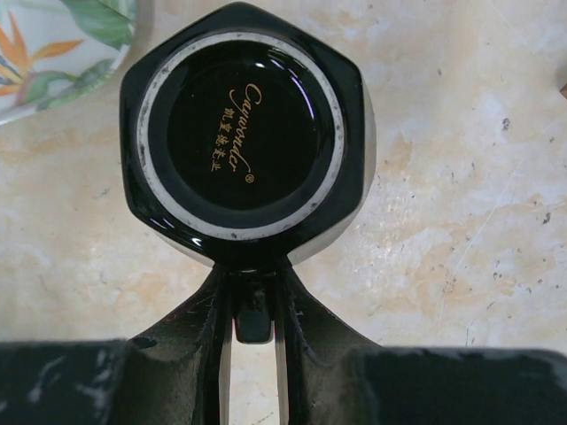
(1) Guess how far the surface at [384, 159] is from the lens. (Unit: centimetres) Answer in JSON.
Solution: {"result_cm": 20.9}
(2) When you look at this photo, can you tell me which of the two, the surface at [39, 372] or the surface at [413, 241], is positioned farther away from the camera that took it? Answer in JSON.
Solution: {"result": "surface at [413, 241]"}
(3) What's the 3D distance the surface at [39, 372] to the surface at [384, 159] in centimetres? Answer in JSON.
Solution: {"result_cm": 19.7}
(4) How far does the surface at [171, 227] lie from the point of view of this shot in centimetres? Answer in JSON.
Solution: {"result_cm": 8.6}
